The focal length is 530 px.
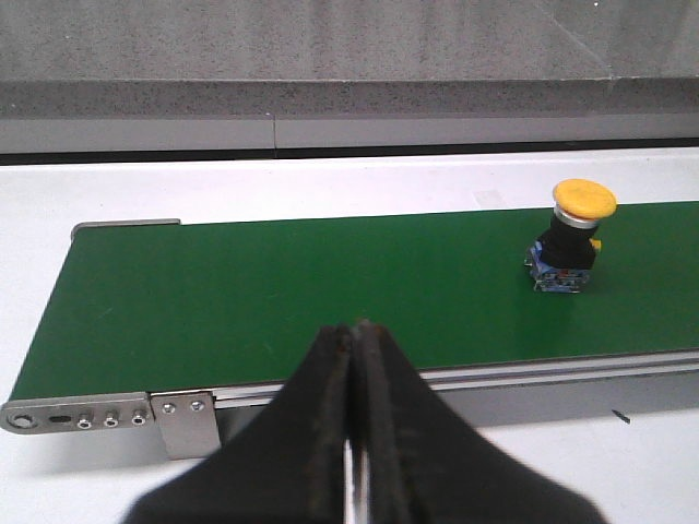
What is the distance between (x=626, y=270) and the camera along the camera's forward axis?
0.39 metres

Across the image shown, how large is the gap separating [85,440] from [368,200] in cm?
33.3

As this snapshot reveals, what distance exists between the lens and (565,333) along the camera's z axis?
34.3 centimetres

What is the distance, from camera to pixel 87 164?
22.84 inches

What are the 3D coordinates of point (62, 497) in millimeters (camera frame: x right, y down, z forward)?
(-171, 154, 321)

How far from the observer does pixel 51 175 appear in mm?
563

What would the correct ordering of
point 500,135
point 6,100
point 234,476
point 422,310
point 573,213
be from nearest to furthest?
point 234,476 < point 573,213 < point 422,310 < point 6,100 < point 500,135

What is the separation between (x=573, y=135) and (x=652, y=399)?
0.35m

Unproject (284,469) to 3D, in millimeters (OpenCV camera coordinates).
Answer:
(-8, 27, 63)

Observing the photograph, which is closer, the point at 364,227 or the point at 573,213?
the point at 573,213

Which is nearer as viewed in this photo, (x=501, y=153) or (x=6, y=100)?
(x=6, y=100)

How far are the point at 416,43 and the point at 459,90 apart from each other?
0.10 m

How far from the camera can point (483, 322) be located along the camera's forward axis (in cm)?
34.8

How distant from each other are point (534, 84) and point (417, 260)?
30.0 cm

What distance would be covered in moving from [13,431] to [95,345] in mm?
59

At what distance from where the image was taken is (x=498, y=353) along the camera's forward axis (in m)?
0.33

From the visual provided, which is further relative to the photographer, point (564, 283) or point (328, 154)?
point (328, 154)

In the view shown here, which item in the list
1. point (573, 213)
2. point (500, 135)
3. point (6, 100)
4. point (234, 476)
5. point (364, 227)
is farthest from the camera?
point (500, 135)

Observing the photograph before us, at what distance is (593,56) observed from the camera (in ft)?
2.08

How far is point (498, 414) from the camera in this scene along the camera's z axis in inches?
14.94

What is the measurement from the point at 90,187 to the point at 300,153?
0.733ft

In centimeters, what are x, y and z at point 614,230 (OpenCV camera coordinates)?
(20.8, -0.5, 42.5)

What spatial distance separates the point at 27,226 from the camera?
50.1cm
